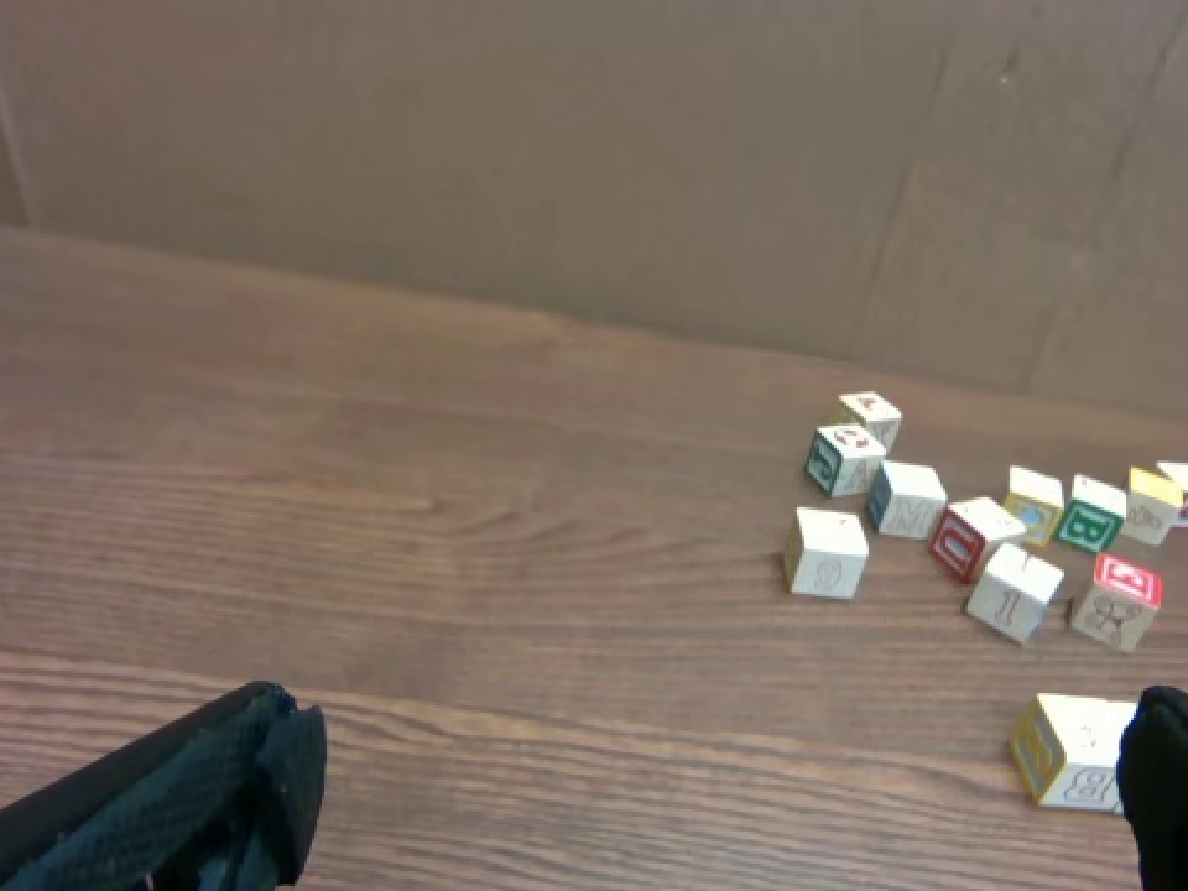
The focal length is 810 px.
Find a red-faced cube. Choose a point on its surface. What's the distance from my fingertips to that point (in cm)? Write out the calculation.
Where the fingertips would meet: pixel (686, 732), depth ≈ 9.5 cm
Red-faced cube: pixel (978, 523), depth ≈ 40.1 cm
Forward = object depth - fingertip depth = 40.1 - 9.5 = 30.6 cm
Right of the fingertips ≈ 14.3 cm
Down from the fingertips ≈ 0.4 cm
Straight-line distance = sqrt(forward^2 + right^2 + down^2) = sqrt(30.6^2 + 14.3^2 + 0.4^2) = 33.8 cm
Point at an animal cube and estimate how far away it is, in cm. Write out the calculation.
Location: (825, 555)
Opposite edges: (821, 594), (831, 513)
Span in the image = sqrt((831 - 821)^2 + (594 - 513)^2) = 82 px
Physical span ≈ 3.8 cm
Depth = focal length * physical span / span in the image = 810 * 3.8 / 82 = 37.5 cm
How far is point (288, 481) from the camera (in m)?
0.380
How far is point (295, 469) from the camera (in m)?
0.389
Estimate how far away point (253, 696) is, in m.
0.088
